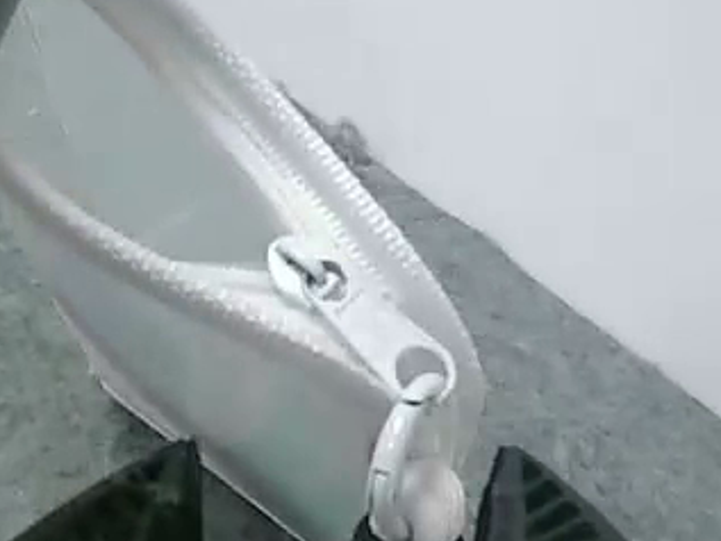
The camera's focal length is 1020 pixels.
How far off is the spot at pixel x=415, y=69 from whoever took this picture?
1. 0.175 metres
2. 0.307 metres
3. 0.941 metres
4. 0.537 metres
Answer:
4.
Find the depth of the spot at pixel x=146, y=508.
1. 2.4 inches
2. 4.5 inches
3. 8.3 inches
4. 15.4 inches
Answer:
2.
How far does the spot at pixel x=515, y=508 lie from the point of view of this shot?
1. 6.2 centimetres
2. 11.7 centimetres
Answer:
2.
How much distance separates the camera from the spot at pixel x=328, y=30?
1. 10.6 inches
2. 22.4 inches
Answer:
2.
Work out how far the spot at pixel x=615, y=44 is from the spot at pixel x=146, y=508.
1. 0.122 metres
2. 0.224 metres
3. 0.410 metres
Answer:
3.
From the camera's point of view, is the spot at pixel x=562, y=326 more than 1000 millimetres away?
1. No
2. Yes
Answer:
1.
